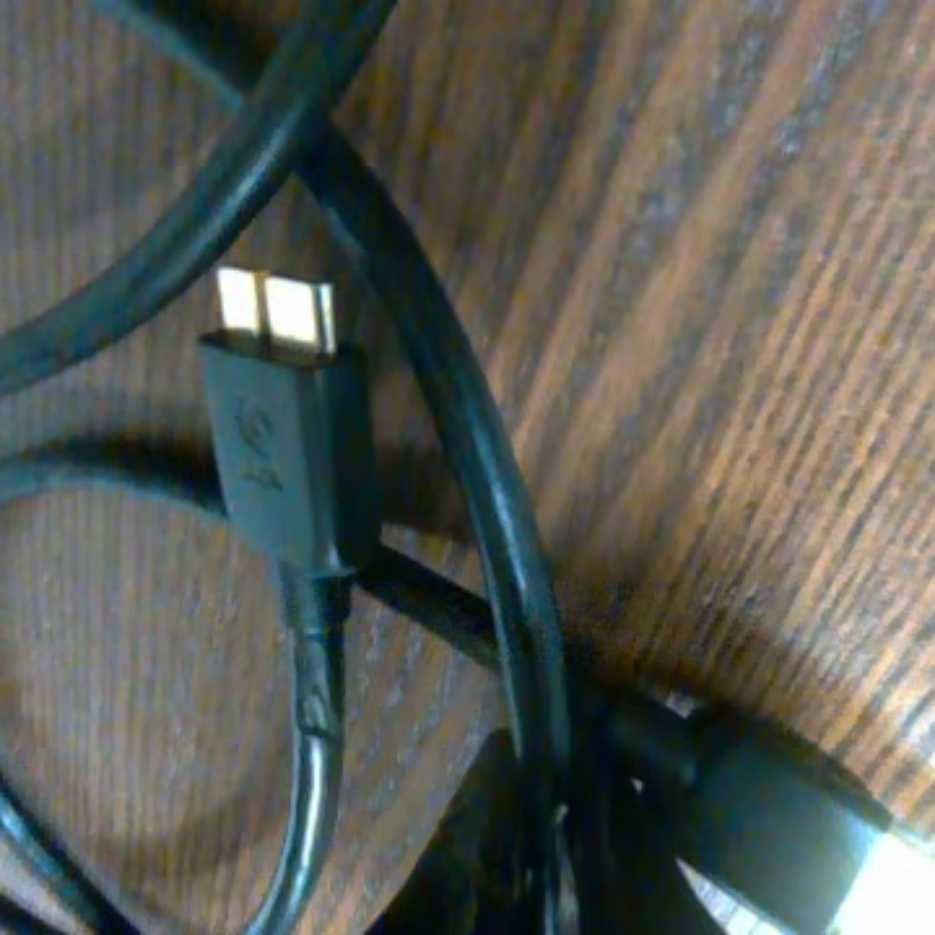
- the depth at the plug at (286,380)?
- Somewhere near 73 mm.
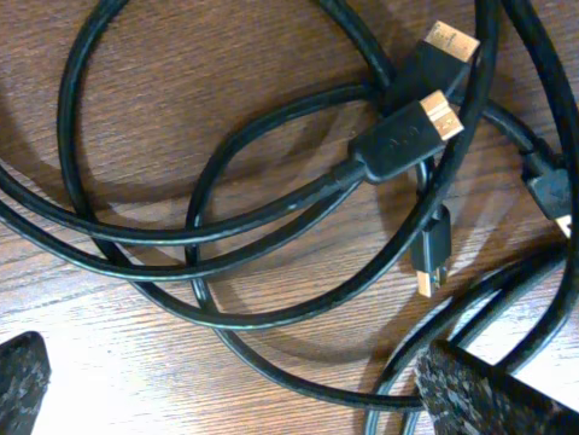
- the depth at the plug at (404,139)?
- Somewhere near 103 mm.
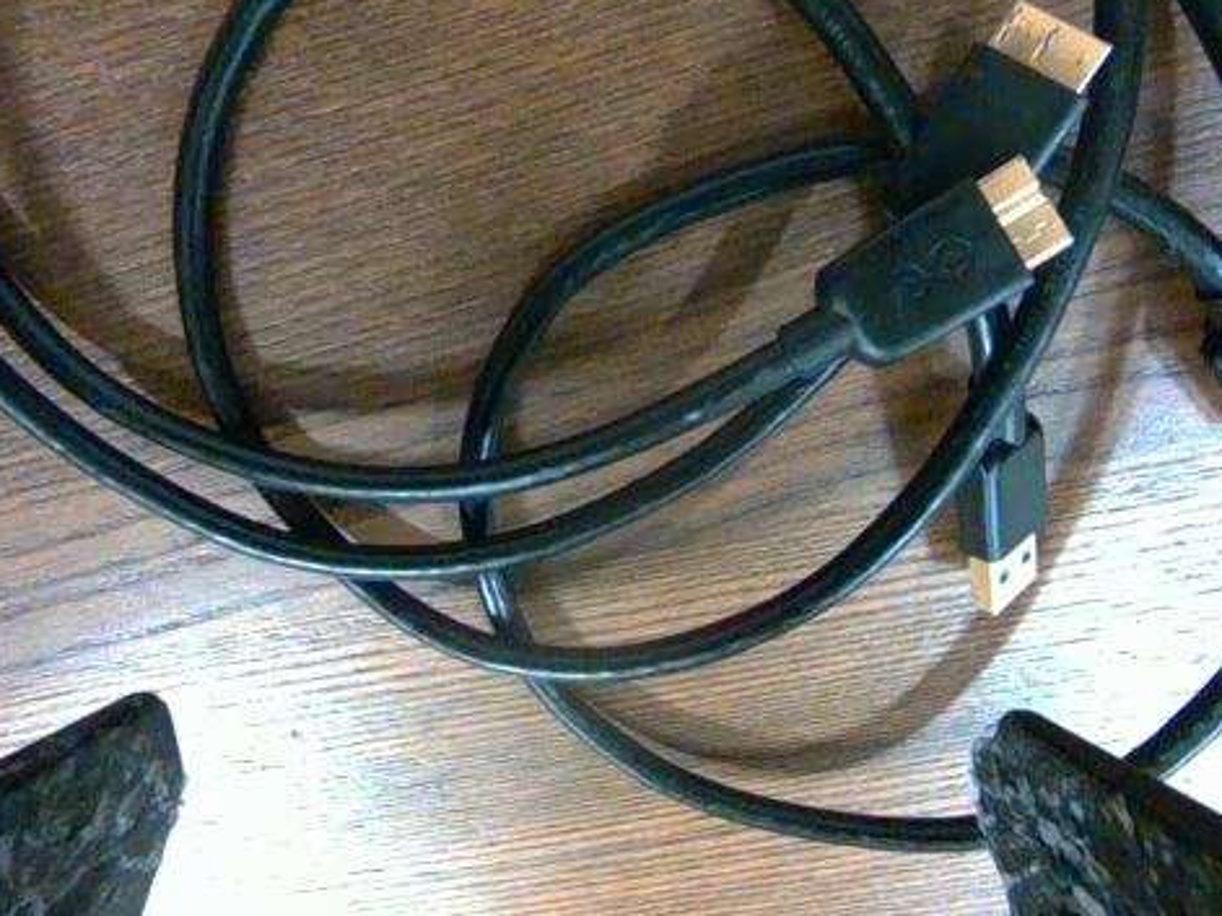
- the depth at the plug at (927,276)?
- Somewhere near 100 mm.
